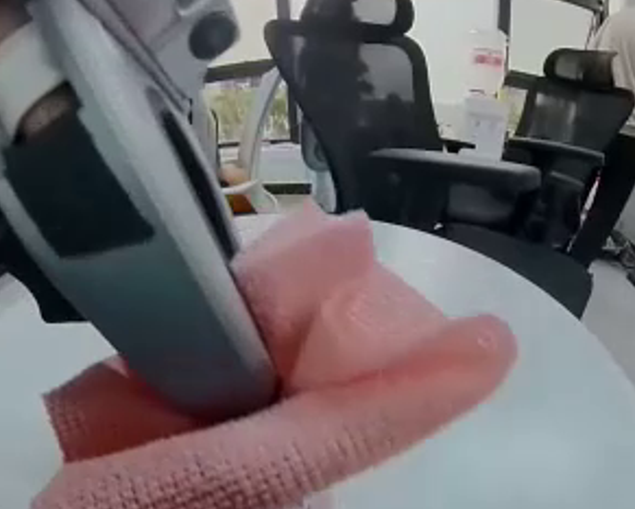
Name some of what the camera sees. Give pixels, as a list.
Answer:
- cloth (293, 411)

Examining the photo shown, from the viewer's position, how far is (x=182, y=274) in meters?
0.07

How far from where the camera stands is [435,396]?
76mm

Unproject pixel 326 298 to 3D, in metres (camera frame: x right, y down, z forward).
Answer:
(0.002, 0.012, 0.091)

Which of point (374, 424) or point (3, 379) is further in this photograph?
point (3, 379)

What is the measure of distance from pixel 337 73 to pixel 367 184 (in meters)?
0.27

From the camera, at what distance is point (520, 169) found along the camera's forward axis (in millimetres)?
409

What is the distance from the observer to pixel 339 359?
3.21 inches

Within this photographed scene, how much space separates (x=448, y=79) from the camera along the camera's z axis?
2.67 meters

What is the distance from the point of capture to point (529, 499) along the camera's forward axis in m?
0.11

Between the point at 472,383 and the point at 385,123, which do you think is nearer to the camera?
the point at 472,383

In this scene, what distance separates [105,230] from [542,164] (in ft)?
3.44

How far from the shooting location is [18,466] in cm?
10.5

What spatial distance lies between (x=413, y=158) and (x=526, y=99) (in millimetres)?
1290

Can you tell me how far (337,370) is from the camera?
0.08m

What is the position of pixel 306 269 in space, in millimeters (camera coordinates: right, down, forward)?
(-3, 4, 94)

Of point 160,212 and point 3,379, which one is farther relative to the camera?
point 3,379

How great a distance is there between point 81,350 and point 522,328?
1.039 ft
